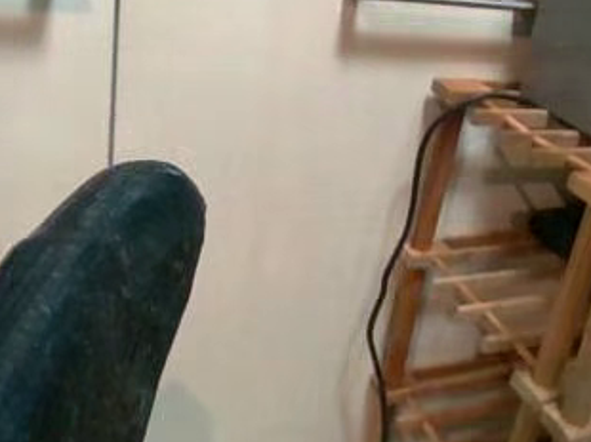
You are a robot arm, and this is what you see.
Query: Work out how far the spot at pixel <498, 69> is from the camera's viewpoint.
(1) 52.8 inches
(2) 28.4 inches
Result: 2
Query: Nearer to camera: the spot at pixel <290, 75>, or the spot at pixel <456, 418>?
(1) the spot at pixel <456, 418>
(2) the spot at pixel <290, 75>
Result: 2
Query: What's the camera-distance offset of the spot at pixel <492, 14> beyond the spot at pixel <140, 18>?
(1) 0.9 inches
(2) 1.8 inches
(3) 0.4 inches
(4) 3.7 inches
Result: 4
